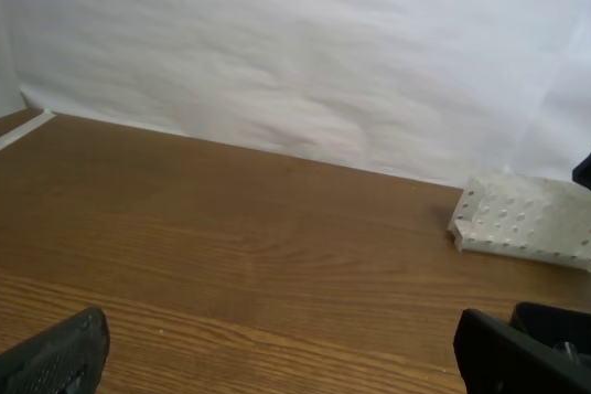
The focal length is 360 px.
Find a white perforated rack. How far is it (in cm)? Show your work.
Location: (525, 216)
Edges: (536, 260), (549, 180)
Apparent size = √((549 - 536)² + (260 - 180)²) = 81 px
Actual size ≈ 10.1 cm
Depth = focal length × actual size / apparent size = 360 × 10.1 / 81 = 44.9 cm
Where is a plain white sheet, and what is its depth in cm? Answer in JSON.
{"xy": [420, 89], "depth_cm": 55.0}
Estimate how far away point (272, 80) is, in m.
0.57
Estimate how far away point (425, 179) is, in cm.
61.9
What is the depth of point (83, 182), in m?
0.47
